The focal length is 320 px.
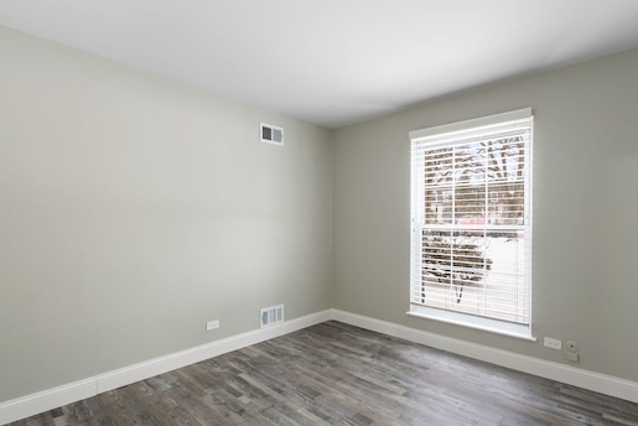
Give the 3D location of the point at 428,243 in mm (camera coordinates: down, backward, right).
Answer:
(339, -3492, 1222)

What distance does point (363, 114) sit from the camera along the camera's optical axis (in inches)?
153

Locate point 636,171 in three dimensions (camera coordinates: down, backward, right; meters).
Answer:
(-0.31, -2.21, 2.33)

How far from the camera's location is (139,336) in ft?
9.19

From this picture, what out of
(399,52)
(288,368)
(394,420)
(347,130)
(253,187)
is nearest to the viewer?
(394,420)

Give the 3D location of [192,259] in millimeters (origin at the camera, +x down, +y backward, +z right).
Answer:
(444, -3143, -1176)

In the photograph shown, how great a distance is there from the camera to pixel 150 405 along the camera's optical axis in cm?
239

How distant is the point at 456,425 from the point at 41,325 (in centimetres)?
291

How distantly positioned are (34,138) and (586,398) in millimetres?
4394

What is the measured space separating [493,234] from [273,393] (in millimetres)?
2396

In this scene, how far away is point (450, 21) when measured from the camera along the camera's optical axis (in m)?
2.07

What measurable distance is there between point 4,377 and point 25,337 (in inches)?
9.9

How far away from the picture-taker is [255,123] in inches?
144

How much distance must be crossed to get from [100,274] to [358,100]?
2.81 m

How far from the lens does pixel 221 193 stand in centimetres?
336

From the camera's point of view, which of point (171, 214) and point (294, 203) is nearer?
point (171, 214)

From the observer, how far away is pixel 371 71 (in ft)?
9.16

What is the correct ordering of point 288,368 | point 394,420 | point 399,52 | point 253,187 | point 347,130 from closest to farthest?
point 394,420 < point 399,52 < point 288,368 < point 253,187 < point 347,130

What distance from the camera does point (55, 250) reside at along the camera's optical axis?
2449mm

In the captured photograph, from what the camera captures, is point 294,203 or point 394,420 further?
point 294,203

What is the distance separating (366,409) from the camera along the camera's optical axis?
2.23 m

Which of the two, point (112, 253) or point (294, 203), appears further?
point (294, 203)

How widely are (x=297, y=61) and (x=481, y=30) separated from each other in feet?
4.46
